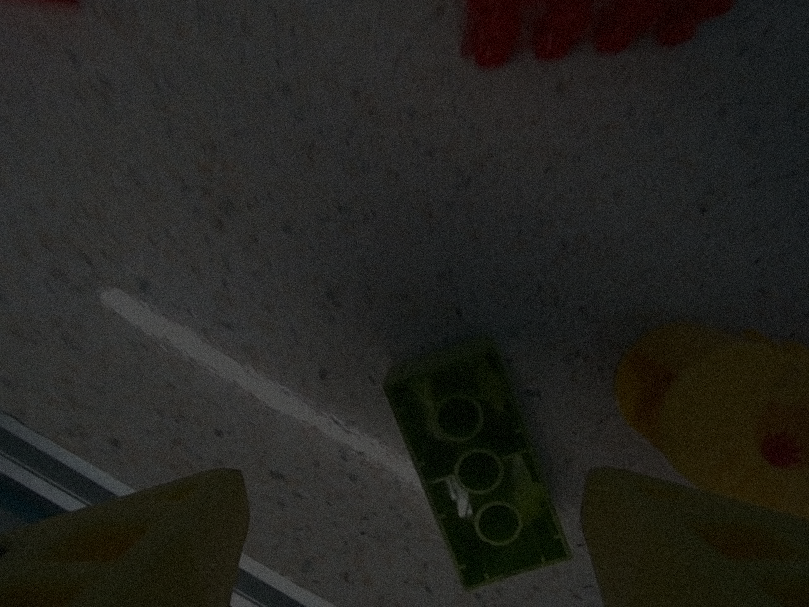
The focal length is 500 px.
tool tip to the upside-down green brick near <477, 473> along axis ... 3.4 cm
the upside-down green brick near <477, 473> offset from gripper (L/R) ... right by 1.8 cm
